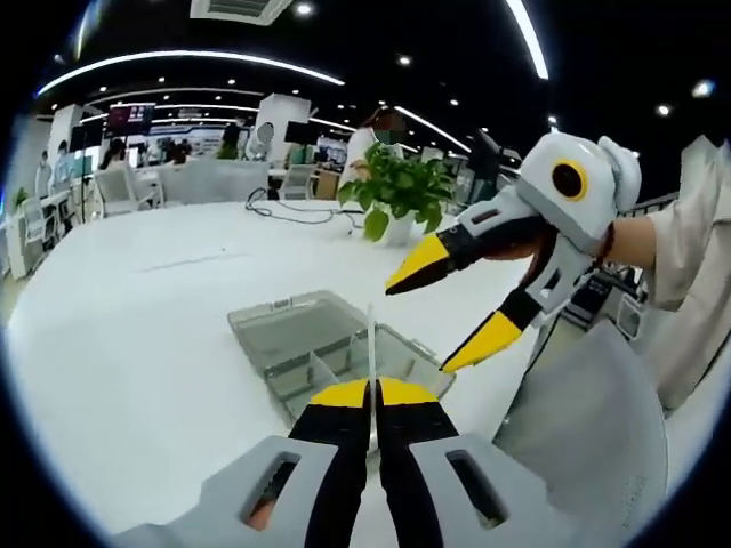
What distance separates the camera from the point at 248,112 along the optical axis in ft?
14.650

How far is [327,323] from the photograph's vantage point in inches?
11.80

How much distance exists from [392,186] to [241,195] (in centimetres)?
79.3

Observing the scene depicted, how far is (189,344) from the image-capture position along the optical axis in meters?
0.229

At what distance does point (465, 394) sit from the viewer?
0.257 meters

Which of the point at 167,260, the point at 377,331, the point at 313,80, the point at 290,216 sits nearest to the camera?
the point at 377,331

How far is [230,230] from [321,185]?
13.413 ft

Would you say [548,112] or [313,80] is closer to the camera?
[548,112]

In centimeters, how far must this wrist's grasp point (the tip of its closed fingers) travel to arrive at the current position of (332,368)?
15.6

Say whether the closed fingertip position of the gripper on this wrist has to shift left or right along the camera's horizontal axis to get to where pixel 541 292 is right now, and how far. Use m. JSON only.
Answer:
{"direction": "right", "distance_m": 0.102}

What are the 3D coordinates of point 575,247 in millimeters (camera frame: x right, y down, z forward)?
(142, -18, 122)

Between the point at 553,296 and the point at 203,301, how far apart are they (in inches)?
16.57

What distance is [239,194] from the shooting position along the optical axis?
100.4 centimetres

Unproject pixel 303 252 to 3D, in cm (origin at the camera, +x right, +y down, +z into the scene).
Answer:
(-16.2, -4.9, 55.9)

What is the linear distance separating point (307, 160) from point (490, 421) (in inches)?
156.14

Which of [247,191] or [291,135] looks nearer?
[247,191]

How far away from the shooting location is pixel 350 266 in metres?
0.541

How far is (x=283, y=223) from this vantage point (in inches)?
29.82

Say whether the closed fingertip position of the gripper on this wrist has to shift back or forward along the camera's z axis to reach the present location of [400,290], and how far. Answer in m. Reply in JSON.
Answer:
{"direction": "forward", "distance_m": 0.037}

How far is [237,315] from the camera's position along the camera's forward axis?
26.4 cm

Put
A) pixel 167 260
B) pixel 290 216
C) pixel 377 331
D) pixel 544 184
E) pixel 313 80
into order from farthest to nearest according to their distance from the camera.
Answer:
pixel 313 80 → pixel 290 216 → pixel 167 260 → pixel 377 331 → pixel 544 184

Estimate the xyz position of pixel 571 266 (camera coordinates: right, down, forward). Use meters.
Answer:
(0.134, -0.004, 0.120)

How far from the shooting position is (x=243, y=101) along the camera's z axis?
4.195 m

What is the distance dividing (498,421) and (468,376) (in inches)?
3.23

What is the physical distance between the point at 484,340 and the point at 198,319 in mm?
345

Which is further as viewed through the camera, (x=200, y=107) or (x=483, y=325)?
(x=200, y=107)

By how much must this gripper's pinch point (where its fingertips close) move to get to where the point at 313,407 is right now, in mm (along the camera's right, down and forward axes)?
(-25, -9, -38)
